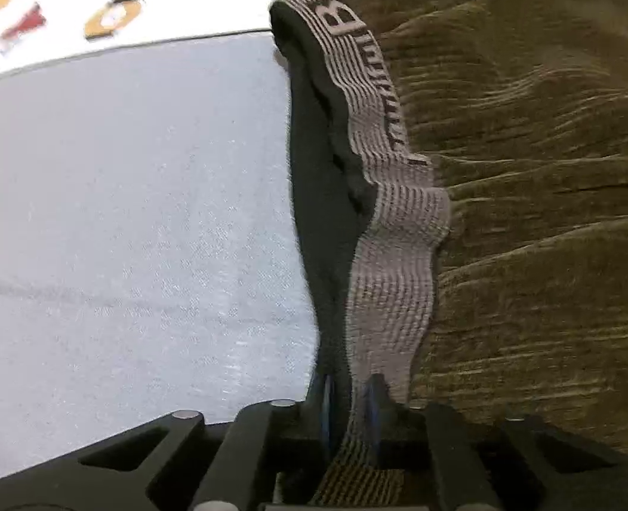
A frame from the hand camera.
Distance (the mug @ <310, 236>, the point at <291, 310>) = no mug visible
distance between the point at <301, 326> and the point at <208, 383> = 59 mm
est. distance the pale grey bed sheet @ <94, 235> to the point at <246, 212> = 105 mm
the point at <204, 170> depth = 265 mm
